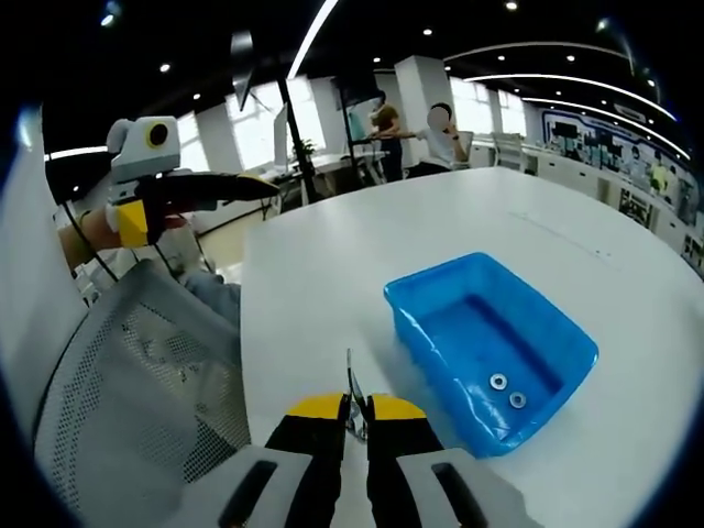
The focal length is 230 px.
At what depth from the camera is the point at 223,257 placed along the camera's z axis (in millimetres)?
2571

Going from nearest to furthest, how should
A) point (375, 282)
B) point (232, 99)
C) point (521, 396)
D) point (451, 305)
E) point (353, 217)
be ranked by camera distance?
point (521, 396), point (451, 305), point (375, 282), point (353, 217), point (232, 99)

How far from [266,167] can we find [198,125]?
65.35 inches

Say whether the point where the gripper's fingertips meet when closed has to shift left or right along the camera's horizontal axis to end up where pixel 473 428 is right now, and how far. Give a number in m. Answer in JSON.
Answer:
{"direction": "right", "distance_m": 0.068}

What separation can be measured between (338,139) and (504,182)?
4.04 metres

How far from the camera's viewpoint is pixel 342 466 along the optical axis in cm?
12.9

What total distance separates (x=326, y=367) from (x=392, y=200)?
0.50 metres

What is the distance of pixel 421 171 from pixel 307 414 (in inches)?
86.47

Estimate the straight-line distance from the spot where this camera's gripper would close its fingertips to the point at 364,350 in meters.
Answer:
0.09

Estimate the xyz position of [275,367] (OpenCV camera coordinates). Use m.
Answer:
(-0.081, 0.088, 0.216)

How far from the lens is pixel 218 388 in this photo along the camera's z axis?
0.650 feet

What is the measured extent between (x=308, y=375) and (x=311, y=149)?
10.472 feet

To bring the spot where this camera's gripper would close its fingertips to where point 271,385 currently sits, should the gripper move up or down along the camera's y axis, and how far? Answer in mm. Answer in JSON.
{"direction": "down", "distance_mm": 39}

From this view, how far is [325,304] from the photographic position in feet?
0.94

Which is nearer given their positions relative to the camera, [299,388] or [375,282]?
[299,388]

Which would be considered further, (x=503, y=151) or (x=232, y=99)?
(x=232, y=99)

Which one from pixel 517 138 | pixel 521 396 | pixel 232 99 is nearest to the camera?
pixel 521 396

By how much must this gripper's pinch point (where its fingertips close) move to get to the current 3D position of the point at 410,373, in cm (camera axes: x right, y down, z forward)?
(4.5, 1.8, 6.2)

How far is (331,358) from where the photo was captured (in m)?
0.22

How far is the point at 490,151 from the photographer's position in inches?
85.67

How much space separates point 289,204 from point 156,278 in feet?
7.43

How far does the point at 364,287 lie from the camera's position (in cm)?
30.0

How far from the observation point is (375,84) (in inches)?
50.24

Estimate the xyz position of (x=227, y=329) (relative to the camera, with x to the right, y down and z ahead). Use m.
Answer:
(-0.162, 0.061, 0.259)

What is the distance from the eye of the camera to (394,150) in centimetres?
215.1

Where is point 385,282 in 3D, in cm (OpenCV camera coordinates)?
(4.0, 0.1, 30.2)

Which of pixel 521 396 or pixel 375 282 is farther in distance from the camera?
pixel 375 282
